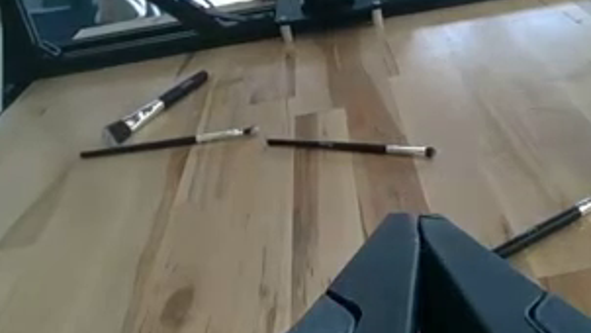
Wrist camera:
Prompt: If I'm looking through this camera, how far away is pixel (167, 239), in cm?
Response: 43.4 centimetres

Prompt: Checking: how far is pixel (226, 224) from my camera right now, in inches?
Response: 17.1 inches

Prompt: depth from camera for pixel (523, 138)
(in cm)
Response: 44.9 centimetres

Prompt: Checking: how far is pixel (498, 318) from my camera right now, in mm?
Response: 68 millimetres

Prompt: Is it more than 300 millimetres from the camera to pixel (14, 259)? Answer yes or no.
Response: Yes

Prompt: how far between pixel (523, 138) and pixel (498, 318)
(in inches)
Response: 16.1 inches

